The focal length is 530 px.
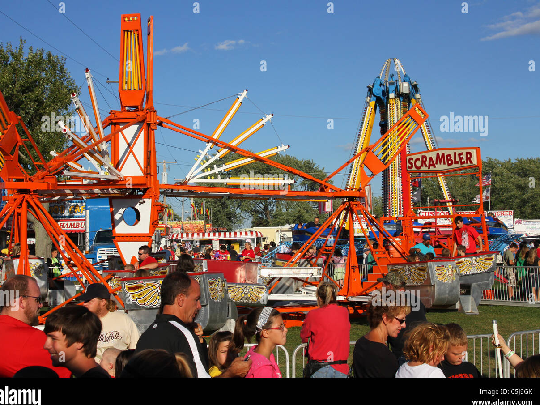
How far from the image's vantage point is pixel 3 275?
977cm

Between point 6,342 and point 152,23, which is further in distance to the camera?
point 152,23

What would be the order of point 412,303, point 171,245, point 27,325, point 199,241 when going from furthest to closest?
point 199,241 > point 171,245 > point 412,303 > point 27,325

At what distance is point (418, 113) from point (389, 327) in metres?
9.59

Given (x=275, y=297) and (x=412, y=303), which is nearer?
(x=412, y=303)

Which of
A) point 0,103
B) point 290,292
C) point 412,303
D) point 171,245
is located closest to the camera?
point 412,303

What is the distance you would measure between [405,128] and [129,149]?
6.88m

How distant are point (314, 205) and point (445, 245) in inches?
2219

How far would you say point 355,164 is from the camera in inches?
1413

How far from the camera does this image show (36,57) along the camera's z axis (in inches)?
1072

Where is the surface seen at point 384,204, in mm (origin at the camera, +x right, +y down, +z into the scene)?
(8748, 171, 40477)

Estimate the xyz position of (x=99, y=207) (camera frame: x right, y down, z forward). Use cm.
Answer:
(-747, 22, 2317)

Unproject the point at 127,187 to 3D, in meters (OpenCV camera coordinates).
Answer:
(-2.78, -0.30, 10.31)

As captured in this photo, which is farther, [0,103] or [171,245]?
[171,245]

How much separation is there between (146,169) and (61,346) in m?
7.84

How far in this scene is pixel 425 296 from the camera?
33.1 ft

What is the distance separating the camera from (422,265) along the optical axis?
998 cm

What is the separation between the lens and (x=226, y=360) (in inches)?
170

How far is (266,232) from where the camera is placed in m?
41.7

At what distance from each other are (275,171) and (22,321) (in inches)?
2631

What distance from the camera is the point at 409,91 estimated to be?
39.8 m

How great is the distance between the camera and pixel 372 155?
1233cm

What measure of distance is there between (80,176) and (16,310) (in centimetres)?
636
